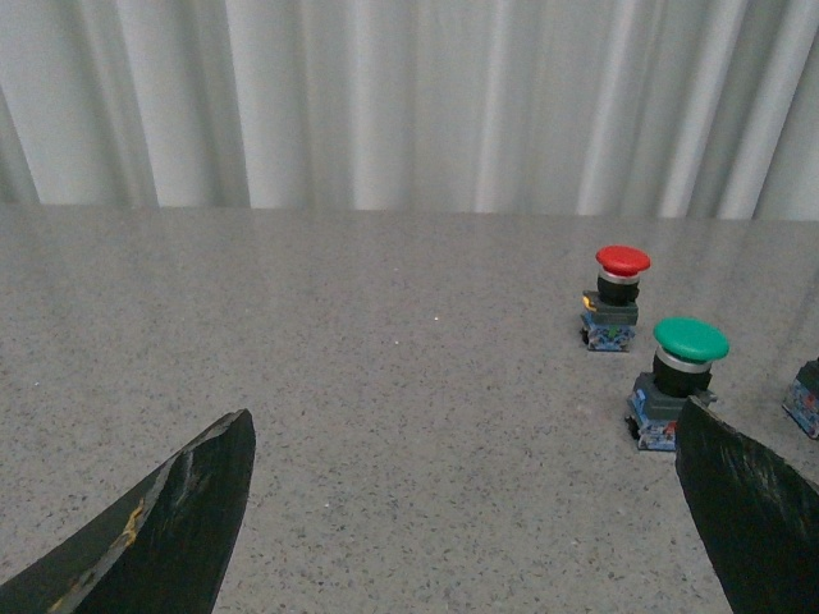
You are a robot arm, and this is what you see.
The picture puts the green button seen at <691, 339> at a depth of 11.1 inches.
The separation between the fingertips and the red button seen at <623, 264> measures 11.7 inches.
The side-to-side move that centers the gripper on the green button seen at <691, 339> is 5.8 inches right.
The gap from the gripper tips to the yellow button seen at <806, 397> is around 13.2 inches.
